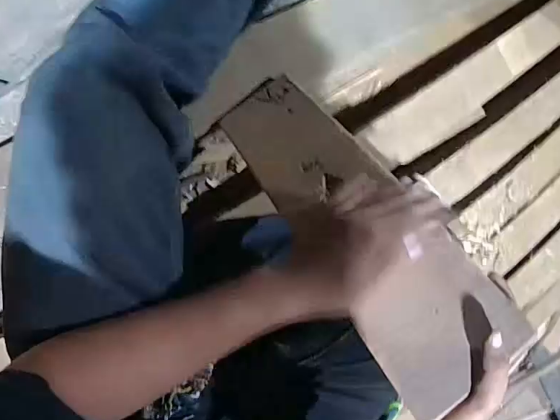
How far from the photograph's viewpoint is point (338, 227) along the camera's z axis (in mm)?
373

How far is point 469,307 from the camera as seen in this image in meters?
0.343

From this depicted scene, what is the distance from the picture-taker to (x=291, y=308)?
1.150 feet

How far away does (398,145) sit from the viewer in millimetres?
642

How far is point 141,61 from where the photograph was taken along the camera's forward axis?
0.319 meters

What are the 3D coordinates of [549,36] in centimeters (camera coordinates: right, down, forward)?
(52.2, -29.4, 67.4)

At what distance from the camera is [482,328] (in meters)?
0.329

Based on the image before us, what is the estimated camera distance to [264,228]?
547 millimetres

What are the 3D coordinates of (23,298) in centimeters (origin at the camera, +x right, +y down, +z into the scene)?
(-21.8, 8.5, 33.6)

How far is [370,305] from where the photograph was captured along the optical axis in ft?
1.225

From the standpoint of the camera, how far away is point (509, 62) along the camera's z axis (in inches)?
26.46
